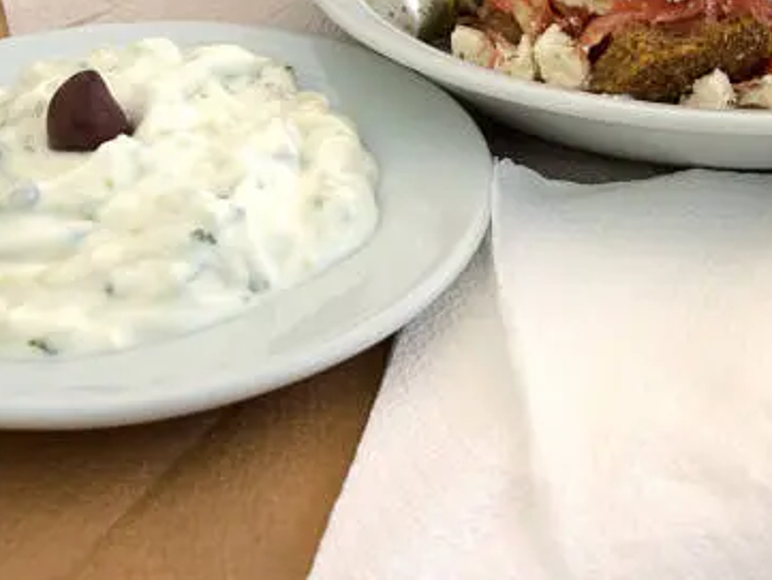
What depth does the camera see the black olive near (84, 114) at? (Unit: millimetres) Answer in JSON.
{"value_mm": 608}
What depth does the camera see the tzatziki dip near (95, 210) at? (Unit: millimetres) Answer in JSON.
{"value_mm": 594}
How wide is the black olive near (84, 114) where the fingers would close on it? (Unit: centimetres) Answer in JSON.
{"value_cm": 2.1}
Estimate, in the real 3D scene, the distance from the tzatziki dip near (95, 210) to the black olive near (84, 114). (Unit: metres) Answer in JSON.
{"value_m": 0.031}
